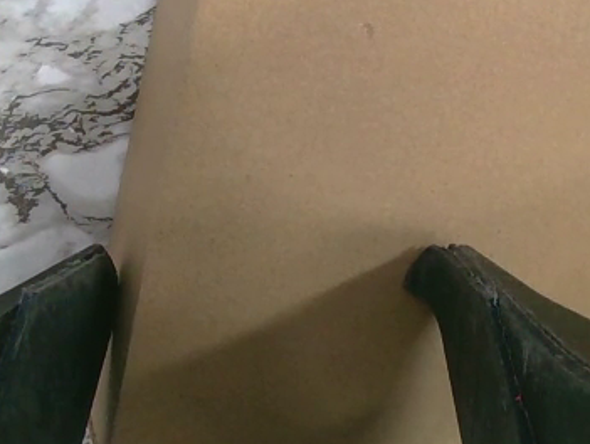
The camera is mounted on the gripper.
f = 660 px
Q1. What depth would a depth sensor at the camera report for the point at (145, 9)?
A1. 7.1 inches

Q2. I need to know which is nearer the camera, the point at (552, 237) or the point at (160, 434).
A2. the point at (160, 434)

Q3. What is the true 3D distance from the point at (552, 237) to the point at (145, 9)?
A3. 4.9 inches

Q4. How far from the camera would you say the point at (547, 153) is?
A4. 6.2 inches

